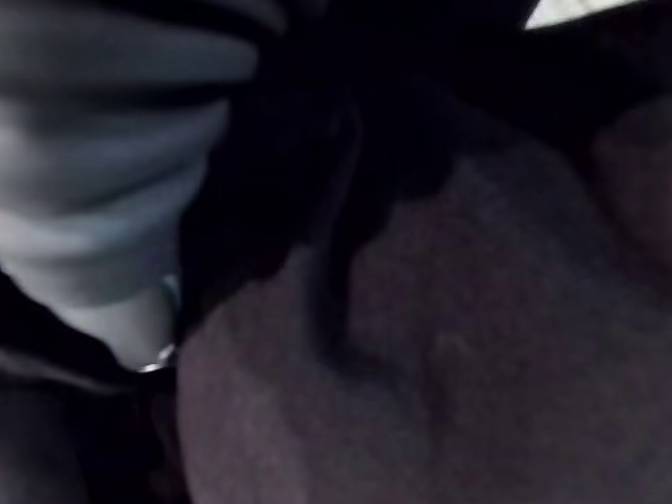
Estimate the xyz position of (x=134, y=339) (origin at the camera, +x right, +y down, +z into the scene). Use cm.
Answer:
(-3.6, 1.6, 7.5)

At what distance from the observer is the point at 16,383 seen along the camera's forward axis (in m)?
0.10

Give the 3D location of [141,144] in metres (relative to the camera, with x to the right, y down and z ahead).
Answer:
(-0.025, -0.014, 0.056)

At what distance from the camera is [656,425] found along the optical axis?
61mm

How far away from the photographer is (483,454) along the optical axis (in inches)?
2.62

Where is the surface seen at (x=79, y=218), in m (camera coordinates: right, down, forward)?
(-0.035, -0.004, 0.059)

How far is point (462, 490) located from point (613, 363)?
0.108 ft

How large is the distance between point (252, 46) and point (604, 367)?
7.4 cm

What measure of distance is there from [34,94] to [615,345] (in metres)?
0.09

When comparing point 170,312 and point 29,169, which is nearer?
point 29,169

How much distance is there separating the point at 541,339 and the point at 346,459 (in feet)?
0.13

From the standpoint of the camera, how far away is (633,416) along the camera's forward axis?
0.06m

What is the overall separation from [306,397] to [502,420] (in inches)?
1.33

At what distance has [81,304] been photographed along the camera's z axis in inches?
2.81

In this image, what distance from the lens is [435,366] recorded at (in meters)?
0.07

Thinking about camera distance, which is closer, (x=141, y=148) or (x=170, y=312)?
(x=141, y=148)

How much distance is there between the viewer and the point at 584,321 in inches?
2.70

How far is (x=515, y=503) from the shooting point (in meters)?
0.06

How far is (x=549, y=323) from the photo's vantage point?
0.07m

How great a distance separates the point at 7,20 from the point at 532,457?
0.09 metres
